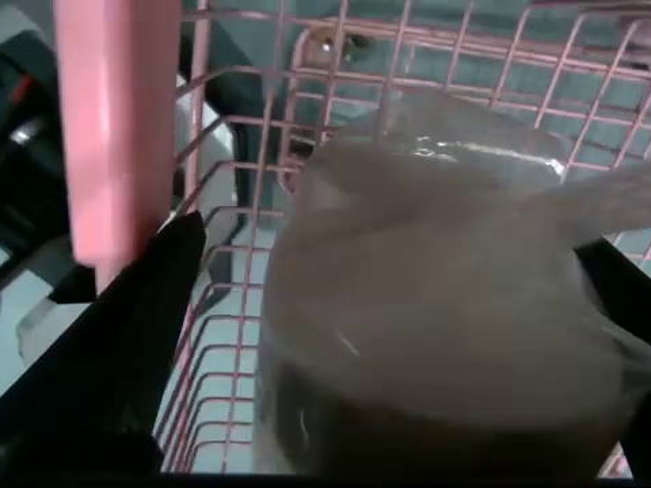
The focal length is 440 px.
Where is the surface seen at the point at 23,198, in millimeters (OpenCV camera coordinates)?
(-413, -62, 623)

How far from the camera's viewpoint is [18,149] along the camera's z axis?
1.993ft

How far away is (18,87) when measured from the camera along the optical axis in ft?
1.853

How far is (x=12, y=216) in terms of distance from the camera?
2.032 ft

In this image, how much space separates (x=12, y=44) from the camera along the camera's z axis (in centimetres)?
53.6

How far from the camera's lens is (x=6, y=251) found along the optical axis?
62.0 centimetres

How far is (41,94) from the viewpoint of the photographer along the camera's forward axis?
57.1 centimetres

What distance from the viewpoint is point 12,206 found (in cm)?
61.9

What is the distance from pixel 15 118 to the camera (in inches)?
23.17

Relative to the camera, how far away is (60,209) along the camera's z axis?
24.91 inches
